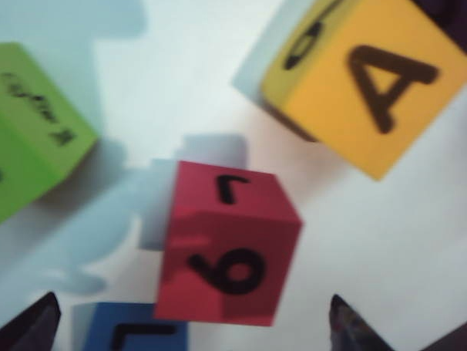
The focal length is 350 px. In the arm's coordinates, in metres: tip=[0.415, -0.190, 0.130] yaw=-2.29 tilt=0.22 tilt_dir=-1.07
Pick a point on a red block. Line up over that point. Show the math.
Red block: pixel (228, 244)
Going straight down, the gripper lands at: (194, 247)
Gap right in the image ≈ 0.012 m
Gap up in the image ≈ 0.000 m
Image right, in the arm's axes = (cos(yaw), sin(yaw)) = (cos(-2.29), sin(-2.29)) = (-0.659, -0.752)
Image up, in the arm's axes = (-sin(yaw), cos(yaw)) = (0.752, -0.659)
Move = gap right × image right + gap up × image up = 0.012 × (-0.659, -0.752) + 0.000 × (0.752, -0.659) = (-0.008, -0.009) m
New position = tip + move = (0.415, -0.190) + (-0.008, -0.009) = (0.407, -0.199) m
Length of the move = √((-0.008)² + (-0.009)²) = 0.012 m
Lined up before the move (within 0.02 m)? 0.012 < 0.02, so yes
